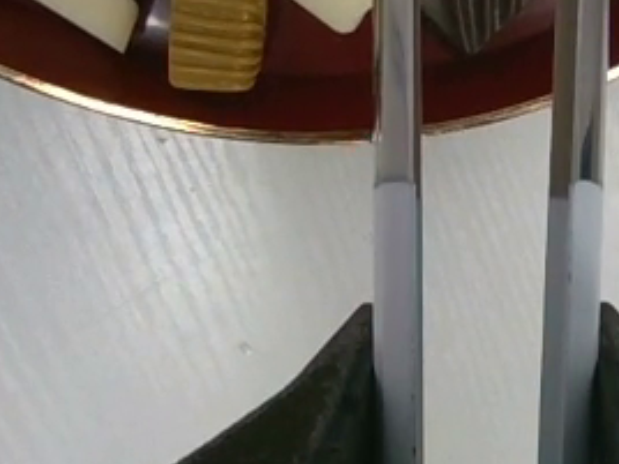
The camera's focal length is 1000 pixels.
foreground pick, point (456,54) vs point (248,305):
Point (456,54).
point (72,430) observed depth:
27 cm.
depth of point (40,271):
26 cm.
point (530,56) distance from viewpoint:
23 cm.
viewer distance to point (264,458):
9 cm.
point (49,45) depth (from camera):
22 cm.
